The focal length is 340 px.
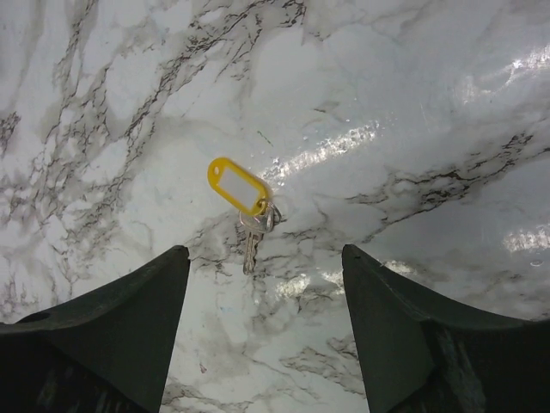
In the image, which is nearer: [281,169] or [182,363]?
[281,169]

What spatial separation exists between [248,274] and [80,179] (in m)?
0.190

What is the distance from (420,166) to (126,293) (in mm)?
134

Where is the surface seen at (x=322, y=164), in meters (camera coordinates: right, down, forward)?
(0.025, -0.023, 0.182)

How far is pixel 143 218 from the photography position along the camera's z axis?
26.8cm

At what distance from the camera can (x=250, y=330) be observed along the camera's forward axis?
23.4 cm

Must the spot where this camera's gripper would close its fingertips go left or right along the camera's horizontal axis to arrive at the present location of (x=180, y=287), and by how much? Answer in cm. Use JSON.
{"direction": "left", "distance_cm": 3.4}

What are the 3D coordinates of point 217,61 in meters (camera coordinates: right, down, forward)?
(-0.036, -0.089, 0.203)

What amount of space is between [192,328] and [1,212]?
0.310 meters

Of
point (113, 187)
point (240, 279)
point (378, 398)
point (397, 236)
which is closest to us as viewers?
point (378, 398)

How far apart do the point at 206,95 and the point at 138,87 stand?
0.211 ft

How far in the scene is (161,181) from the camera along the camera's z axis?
0.249 meters

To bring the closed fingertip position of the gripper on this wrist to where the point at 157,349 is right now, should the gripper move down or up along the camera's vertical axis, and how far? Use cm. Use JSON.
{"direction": "down", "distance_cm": 2.7}

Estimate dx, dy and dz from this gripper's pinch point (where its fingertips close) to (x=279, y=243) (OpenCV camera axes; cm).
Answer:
(0.8, 0.2, 5.8)

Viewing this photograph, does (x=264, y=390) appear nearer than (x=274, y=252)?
No

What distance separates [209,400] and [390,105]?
260 mm

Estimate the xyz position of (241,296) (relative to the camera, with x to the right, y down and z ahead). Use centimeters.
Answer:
(-2.4, 6.0, 23.2)

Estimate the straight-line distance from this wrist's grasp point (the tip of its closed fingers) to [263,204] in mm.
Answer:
57

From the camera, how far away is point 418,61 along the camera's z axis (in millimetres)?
150

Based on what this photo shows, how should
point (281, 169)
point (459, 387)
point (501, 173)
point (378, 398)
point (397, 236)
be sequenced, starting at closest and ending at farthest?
point (459, 387) < point (378, 398) < point (501, 173) < point (397, 236) < point (281, 169)

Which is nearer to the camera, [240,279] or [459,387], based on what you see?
[459,387]

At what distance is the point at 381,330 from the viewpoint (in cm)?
9.5

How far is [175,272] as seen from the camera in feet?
0.432

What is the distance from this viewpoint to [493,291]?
0.153 meters

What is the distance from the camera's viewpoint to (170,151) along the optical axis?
0.238m

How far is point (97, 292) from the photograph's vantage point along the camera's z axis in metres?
0.093

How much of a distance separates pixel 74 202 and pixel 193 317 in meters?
0.164
